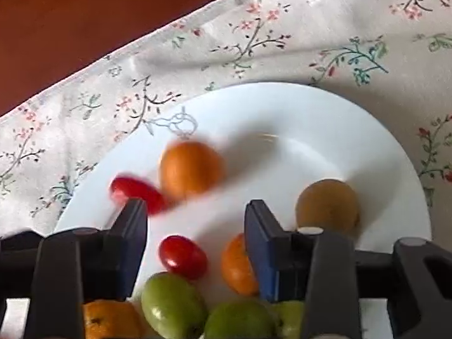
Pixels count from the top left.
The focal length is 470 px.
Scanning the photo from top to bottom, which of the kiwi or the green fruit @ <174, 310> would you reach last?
the green fruit
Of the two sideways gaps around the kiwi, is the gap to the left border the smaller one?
no
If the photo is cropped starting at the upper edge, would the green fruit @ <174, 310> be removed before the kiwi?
no
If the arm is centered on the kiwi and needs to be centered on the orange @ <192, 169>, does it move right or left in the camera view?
left
